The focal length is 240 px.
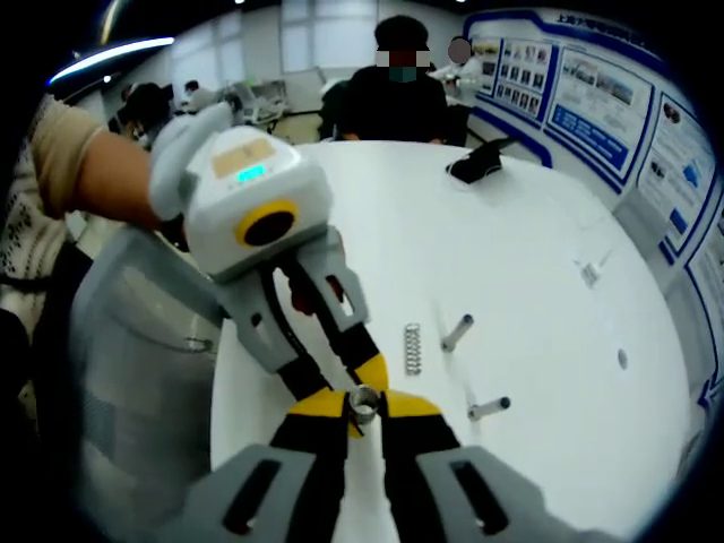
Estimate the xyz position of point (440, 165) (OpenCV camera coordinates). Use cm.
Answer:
(18.0, -27.6, 50.7)

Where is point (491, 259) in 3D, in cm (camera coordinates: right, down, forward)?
(18.7, -3.1, 31.9)

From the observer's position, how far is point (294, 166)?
3.11 inches

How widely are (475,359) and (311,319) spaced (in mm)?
184

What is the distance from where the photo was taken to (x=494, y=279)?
295 millimetres

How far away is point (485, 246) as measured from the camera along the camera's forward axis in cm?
33.7

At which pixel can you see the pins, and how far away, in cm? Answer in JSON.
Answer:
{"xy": [458, 334], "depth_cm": 20.6}

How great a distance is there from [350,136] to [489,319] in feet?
3.267

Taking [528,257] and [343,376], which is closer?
[343,376]

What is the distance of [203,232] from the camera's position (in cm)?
7.0

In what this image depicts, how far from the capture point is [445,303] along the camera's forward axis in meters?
0.270

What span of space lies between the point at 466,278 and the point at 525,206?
1.012 ft

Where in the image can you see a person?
(402, 78)

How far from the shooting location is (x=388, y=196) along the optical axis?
0.405 meters

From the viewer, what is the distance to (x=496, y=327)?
0.250 m

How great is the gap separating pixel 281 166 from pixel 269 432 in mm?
216

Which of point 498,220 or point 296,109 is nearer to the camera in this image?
point 498,220

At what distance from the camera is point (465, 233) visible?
1.152ft

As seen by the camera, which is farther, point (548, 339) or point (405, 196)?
point (405, 196)

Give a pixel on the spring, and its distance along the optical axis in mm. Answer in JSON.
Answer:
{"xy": [362, 397], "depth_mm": 127}
